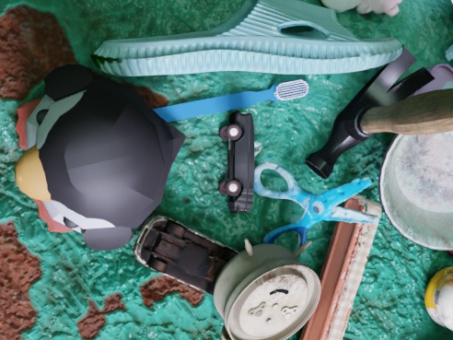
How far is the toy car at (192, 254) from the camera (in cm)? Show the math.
Opposite edges: (140, 233), (220, 273)
Actual span ≈ 8.1 cm
Span in the image = √((220 - 140)² + (273 - 233)²) = 89 px
Focal length ≈ 840 px
Distance from the camera = focal length × actual span / span in the image = 840 × 8.1 / 89 = 76.4 cm
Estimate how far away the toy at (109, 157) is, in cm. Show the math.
Opposite edges: (18, 109), (146, 219)
Actual span ≈ 13.3 cm
Span in the image = √((146 - 18)² + (219 - 109)²) = 169 px
Distance from the camera = focal length × actual span / span in the image = 840 × 13.3 / 169 = 66.1 cm
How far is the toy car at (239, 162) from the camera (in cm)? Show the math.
Opposite edges: (237, 110), (236, 213)
Actual span ≈ 9.3 cm
Span in the image = √((237 - 236)² + (213 - 110)²) = 103 px
Distance from the camera = focal length × actual span / span in the image = 840 × 9.3 / 103 = 75.8 cm
